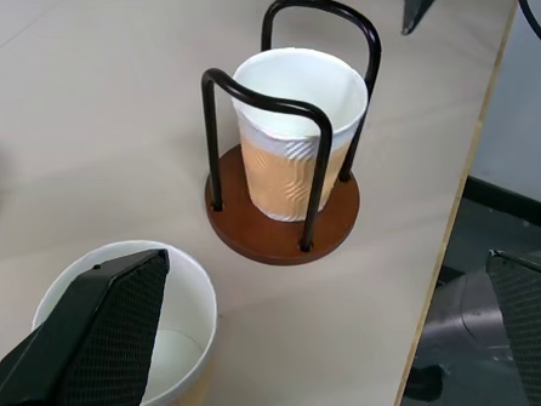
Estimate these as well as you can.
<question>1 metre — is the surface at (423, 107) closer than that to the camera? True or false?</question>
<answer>True.</answer>
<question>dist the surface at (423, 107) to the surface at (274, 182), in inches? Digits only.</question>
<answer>6.9</answer>
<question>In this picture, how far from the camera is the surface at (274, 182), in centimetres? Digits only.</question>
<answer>28.0</answer>
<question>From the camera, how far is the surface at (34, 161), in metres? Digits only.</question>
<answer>0.342</answer>
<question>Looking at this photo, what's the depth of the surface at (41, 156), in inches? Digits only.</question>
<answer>13.6</answer>
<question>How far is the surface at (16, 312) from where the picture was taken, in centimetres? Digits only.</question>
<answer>27.7</answer>
